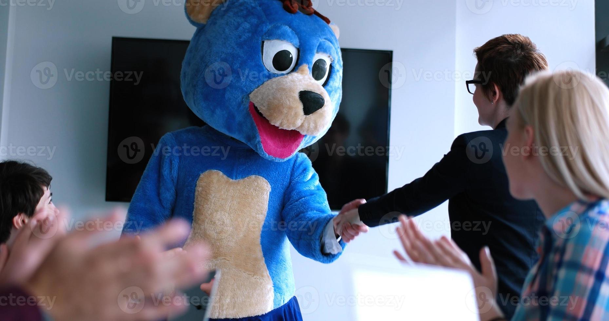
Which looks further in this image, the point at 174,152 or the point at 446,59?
the point at 446,59

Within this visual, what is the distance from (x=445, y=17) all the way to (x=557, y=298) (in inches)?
91.0

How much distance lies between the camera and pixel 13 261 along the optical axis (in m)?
0.49

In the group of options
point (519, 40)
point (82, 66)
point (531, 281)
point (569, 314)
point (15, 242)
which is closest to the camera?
point (15, 242)

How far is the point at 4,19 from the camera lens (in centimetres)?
253

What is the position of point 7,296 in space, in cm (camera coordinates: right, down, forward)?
(-31, 14, 47)

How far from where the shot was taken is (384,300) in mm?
2527

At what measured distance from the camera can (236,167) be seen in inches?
58.4

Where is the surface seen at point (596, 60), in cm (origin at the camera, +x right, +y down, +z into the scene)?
(179, -61, 277)

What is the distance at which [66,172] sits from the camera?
2555 mm

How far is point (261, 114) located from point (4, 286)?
971 millimetres

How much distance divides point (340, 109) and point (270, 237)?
1304mm

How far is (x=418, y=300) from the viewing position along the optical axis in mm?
1453

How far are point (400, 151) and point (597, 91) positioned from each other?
191 cm

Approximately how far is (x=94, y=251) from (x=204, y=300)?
0.46 m

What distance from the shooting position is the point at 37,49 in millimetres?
2555

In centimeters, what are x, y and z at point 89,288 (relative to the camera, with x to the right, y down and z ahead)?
(-22, 13, 47)

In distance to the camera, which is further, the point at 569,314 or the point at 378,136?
the point at 378,136

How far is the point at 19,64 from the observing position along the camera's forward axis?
2.56 meters

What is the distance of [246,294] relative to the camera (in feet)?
4.55

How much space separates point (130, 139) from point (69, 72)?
0.54 m

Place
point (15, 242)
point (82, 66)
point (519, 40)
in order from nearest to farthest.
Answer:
point (15, 242) < point (519, 40) < point (82, 66)
